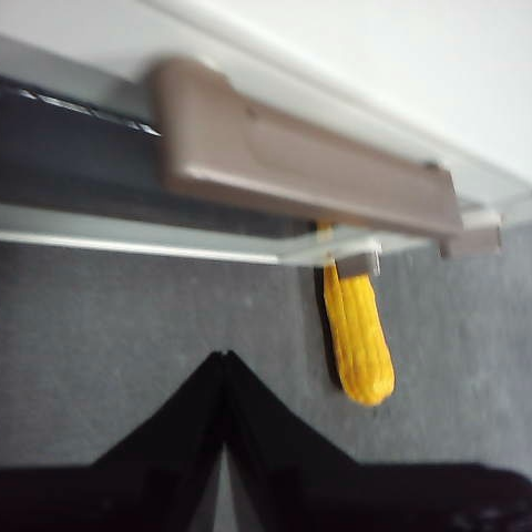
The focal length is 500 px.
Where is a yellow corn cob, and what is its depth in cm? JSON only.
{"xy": [362, 355], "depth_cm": 40.6}
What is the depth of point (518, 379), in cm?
72.1
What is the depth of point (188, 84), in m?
0.104
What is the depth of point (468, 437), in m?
0.582
